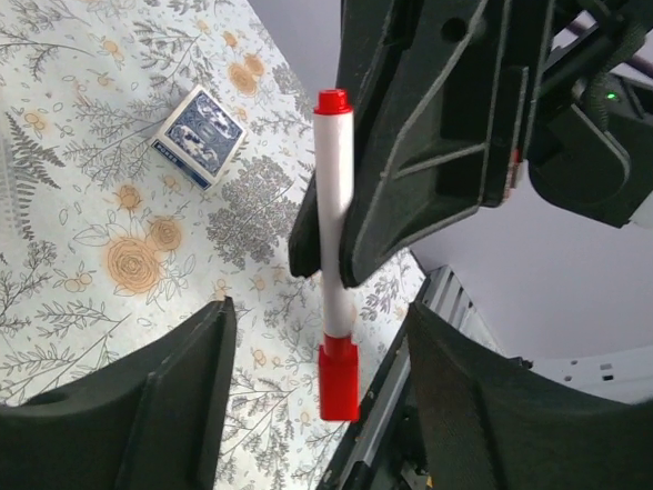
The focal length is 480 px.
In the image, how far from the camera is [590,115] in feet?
0.73

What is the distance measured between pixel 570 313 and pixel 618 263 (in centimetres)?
10.4

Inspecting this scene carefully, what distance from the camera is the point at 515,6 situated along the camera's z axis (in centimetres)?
16.1

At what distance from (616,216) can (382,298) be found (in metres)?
0.35

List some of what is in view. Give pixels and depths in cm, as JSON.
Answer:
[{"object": "blue card deck", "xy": [199, 137], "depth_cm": 42.4}]

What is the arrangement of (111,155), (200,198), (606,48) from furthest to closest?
(200,198)
(111,155)
(606,48)

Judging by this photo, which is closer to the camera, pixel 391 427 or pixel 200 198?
pixel 200 198

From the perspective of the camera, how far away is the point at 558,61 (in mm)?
231

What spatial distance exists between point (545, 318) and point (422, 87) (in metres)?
0.69

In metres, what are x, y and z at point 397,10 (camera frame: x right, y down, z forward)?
(0.022, -0.073, 0.148)

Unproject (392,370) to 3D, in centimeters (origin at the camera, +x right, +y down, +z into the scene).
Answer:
(7.4, 14.1, 53.6)

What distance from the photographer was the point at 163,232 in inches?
15.04

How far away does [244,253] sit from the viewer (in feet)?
1.44

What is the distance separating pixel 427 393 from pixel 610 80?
0.733 feet

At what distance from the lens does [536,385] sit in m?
0.08

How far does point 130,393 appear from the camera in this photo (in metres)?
0.07

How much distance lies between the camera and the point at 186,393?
9.5cm

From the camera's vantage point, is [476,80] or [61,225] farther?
[61,225]
